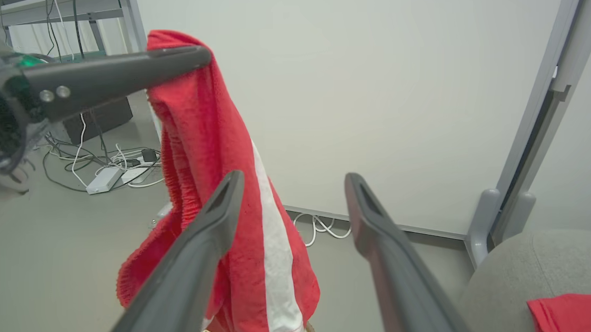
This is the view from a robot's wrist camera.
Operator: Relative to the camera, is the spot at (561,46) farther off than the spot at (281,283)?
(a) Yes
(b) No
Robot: a
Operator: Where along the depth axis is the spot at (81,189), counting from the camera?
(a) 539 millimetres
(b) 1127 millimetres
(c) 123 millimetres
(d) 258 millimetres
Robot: b
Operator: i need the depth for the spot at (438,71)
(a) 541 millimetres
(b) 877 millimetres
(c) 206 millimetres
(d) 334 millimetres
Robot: a
